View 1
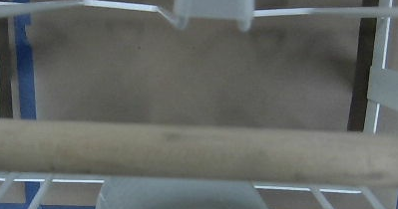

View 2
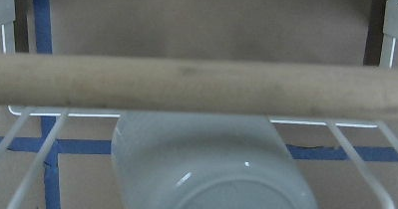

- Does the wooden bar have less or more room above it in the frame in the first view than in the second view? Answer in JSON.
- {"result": "more"}
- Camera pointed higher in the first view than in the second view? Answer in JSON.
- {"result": "yes"}
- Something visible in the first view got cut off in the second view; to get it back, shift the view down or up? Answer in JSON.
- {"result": "up"}
